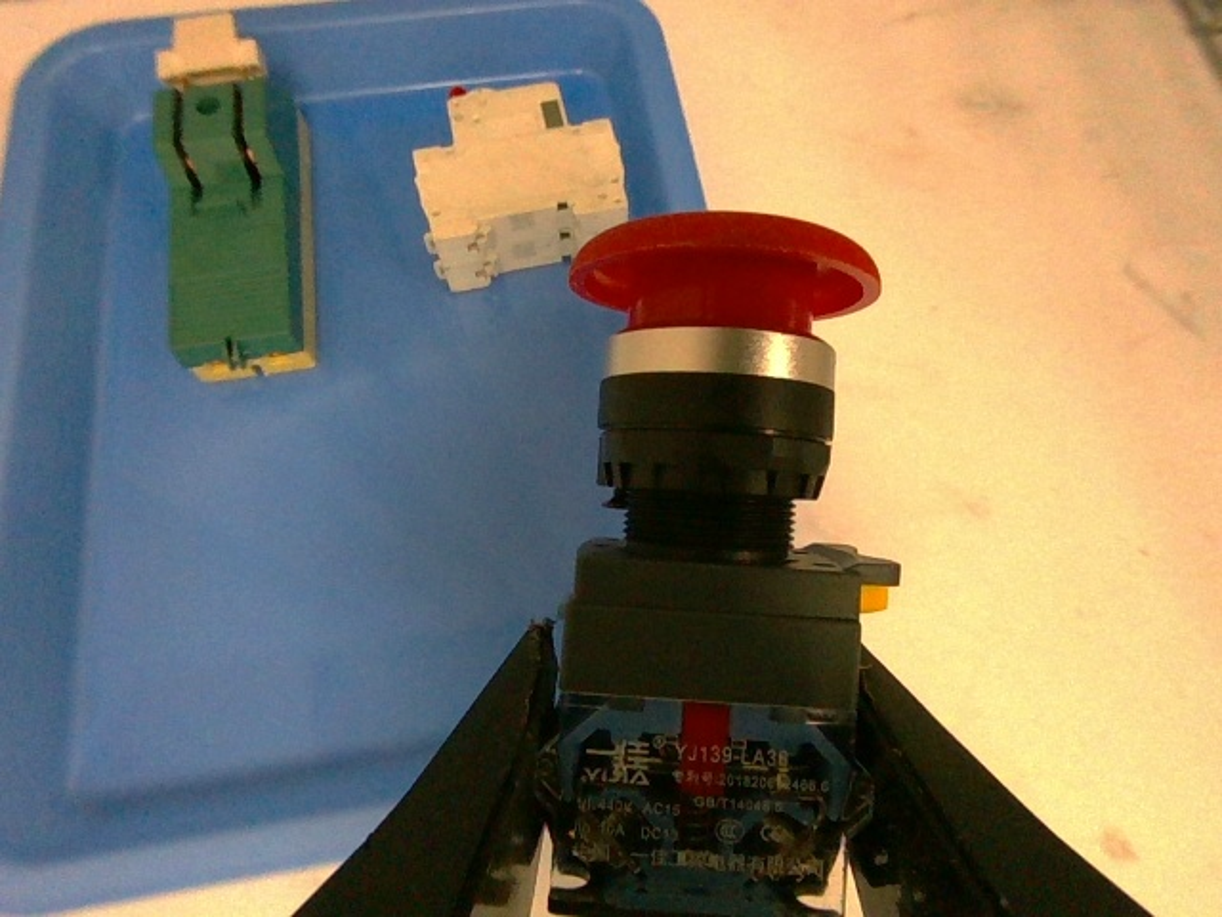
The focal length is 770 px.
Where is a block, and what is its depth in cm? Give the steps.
Pixel: (235, 218)
Edges: (169, 201), (310, 190)
Span in pixels = √((310 − 169)² + (201 − 190)²) = 141 px
Real span ≈ 5.1 cm
Distance = focal length × real span ÷ span in pixels = 770 × 5.1 ÷ 141 = 27.9 cm
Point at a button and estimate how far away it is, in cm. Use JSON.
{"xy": [716, 518], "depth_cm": 8.4}
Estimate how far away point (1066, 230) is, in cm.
32.8
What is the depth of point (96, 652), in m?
0.257
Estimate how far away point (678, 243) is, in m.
0.082
